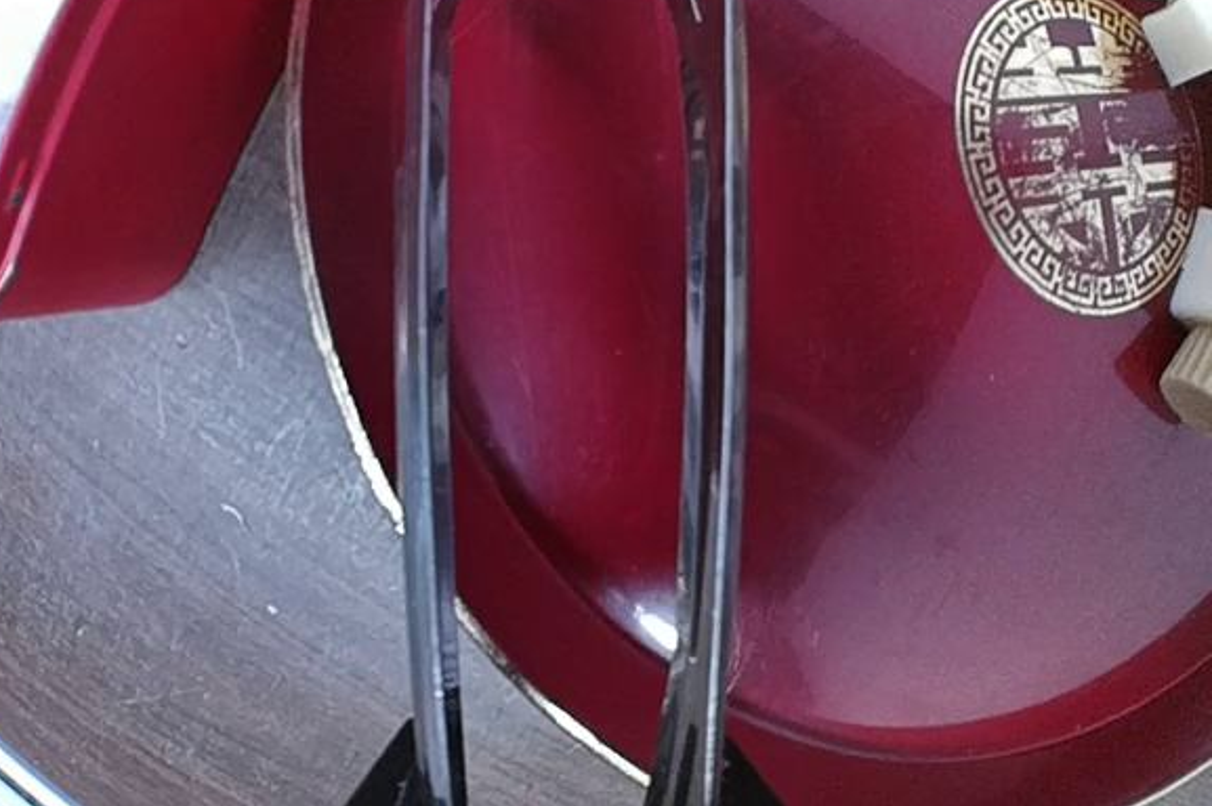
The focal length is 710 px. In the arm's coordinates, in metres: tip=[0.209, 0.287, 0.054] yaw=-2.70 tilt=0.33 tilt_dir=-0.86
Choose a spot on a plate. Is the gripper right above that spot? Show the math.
Plate: at (876, 498)
Spot straight below the gripper: (572, 672)
Offset right in the image ~ 0.057 m
Offset up in the image ~ 0.025 m
Image right, in the arm's axes = (cos(yaw), sin(yaw)) = (cos(-2.70), sin(-2.70)) = (-0.904, -0.427)
Image up, in the arm's axes = (-sin(yaw), cos(yaw)) = (0.427, -0.904)
Move = offset right * image right + offset up * image up = 0.057 * (-0.904, -0.427) + 0.025 * (0.427, -0.904) = (-0.041, -0.047) m
Goal = tip + move = (0.209, 0.287) + (-0.041, -0.047) = (0.168, 0.240) m
Length of the move = sqrt((-0.041)**2 + (-0.047)**2) = 0.062 m
Lined up (within 0.02 m)? 0.062 >= 0.02, so no
